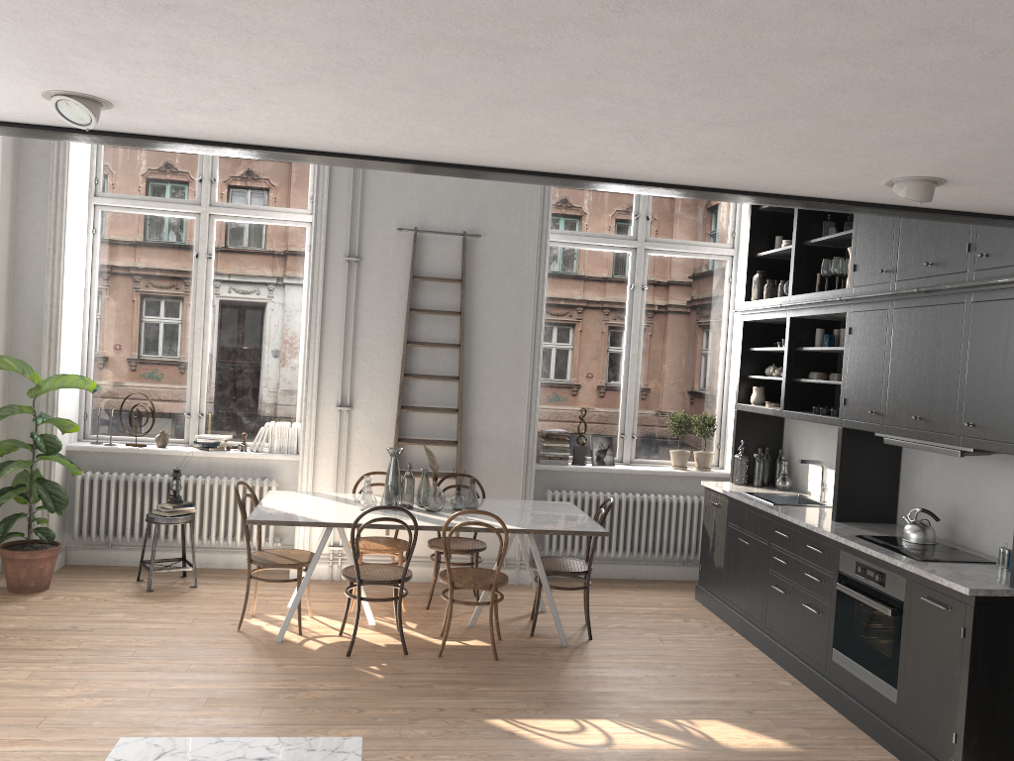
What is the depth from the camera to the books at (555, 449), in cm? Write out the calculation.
Opposite edges: (537, 449), (570, 450)
Actual size across the line of sight ≈ 28.5 cm
Apparent size = √((570 − 537)² + (450 − 449)²) = 33 px
Focal length ≈ 880 px
Depth = focal length × actual size / apparent size = 880 × 28.5 / 33 = 760.0 cm
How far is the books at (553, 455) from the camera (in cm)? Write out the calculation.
Opposite edges: (536, 455), (569, 455)
Actual size across the line of sight ≈ 28.1 cm
Apparent size = 569 − 536 = 33 px
Depth = focal length × actual size / apparent size = 880 × 28.1 / 33 = 749.3 cm
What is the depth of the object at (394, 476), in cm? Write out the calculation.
Opposite edges: (393, 447), (391, 505)
Actual size across the line of sight ≈ 39.7 cm
Apparent size = √((393 − 391)² + (505 − 447)²) = 58 px
Depth = focal length × actual size / apparent size = 880 × 39.7 / 58 = 602.3 cm
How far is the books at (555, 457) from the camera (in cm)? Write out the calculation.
Opposite edges: (536, 457), (569, 456)
Actual size across the line of sight ≈ 28.3 cm
Apparent size = √((569 − 536)² + (457 − 456)²) = 33 px
Depth = focal length × actual size / apparent size = 880 × 28.3 / 33 = 754.7 cm
